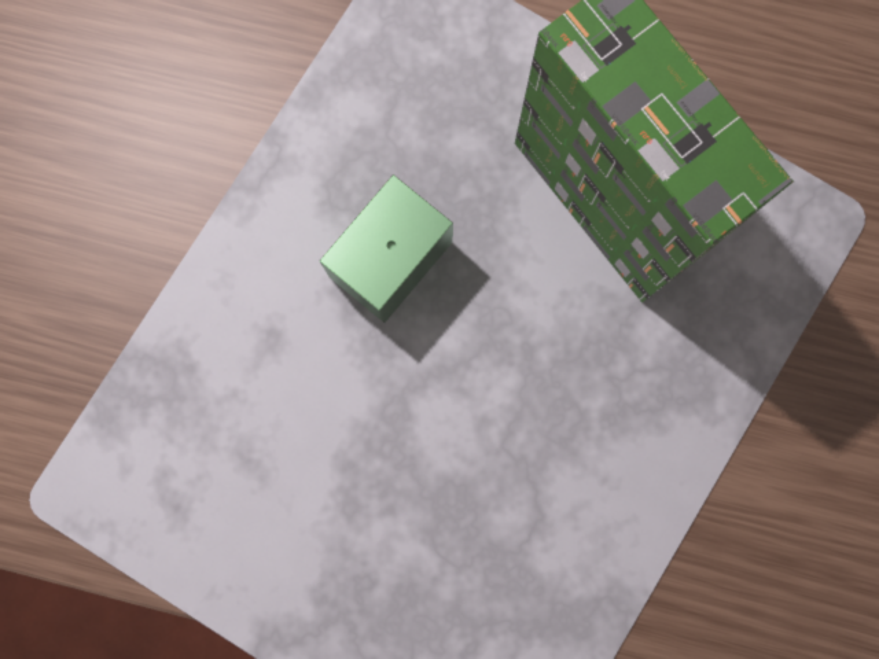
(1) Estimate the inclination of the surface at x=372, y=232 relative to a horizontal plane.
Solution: 0°
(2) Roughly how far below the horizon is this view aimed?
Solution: 83°
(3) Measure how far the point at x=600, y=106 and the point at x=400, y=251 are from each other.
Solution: 153 millimeters
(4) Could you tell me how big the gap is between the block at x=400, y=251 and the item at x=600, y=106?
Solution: 65 millimeters
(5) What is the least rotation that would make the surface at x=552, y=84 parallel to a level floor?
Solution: 90°
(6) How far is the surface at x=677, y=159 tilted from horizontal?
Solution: 0°
